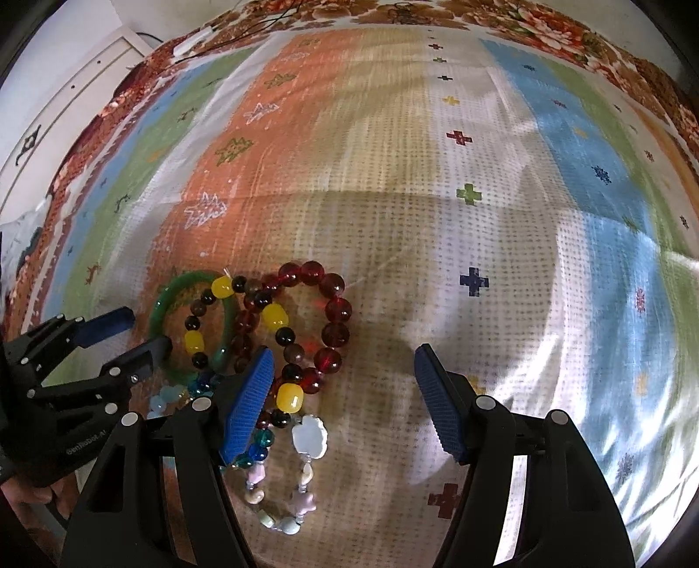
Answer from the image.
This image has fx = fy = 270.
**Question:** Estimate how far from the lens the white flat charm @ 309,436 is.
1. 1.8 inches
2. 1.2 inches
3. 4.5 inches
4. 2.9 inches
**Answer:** 3.

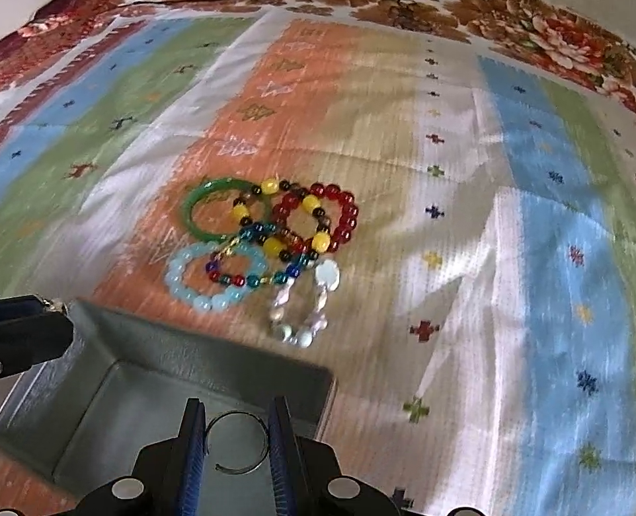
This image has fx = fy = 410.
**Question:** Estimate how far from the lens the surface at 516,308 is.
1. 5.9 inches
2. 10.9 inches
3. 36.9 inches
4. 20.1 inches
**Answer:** 2.

